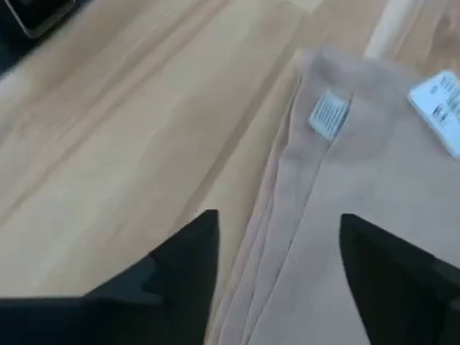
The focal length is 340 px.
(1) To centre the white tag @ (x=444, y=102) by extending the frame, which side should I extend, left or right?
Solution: Right
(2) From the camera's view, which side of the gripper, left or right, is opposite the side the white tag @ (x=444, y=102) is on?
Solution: Left
